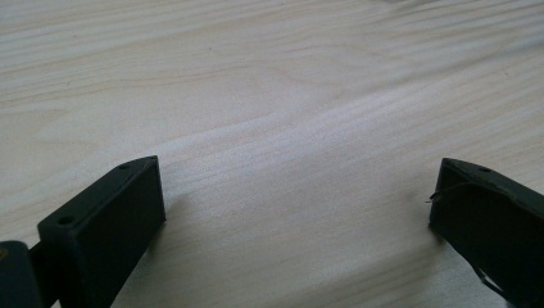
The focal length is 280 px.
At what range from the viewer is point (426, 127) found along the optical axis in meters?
0.12

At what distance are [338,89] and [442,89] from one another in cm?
4.7

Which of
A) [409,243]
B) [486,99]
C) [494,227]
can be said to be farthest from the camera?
[486,99]

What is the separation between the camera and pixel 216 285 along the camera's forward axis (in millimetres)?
92

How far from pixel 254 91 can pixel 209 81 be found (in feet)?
0.07

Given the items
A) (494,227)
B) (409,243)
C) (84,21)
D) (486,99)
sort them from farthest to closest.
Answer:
(84,21) > (486,99) > (409,243) > (494,227)

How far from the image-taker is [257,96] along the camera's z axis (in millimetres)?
123

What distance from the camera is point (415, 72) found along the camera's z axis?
0.422ft

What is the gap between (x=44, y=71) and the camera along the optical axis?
13.1cm

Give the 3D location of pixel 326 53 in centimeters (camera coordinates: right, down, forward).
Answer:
(2.6, -4.9, 13.4)

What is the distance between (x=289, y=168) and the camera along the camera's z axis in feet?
0.36

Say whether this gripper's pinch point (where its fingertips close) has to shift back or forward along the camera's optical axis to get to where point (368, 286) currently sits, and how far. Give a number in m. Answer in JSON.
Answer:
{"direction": "back", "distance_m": 0.022}

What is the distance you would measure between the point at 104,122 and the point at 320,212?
3.82 inches

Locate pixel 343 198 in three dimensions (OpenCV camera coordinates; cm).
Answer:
(2.6, 1.6, 10.4)

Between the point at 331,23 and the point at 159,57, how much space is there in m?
0.09

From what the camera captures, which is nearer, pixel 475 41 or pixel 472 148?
pixel 472 148

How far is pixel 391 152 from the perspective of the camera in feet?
0.37

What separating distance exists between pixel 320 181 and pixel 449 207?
0.140ft

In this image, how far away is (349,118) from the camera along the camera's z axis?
0.12 m

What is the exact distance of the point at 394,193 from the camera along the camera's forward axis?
4.12 inches

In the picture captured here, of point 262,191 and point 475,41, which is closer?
point 262,191

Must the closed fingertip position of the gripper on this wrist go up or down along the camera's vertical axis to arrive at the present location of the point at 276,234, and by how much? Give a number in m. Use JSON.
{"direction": "down", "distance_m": 0.021}

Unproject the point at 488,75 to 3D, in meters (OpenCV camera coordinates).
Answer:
(0.100, -0.037, 0.128)

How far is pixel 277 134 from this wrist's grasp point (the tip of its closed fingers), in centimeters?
1.7

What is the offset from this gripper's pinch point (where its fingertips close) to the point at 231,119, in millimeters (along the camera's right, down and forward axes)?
(-27, -22, 5)

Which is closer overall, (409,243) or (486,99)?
(409,243)
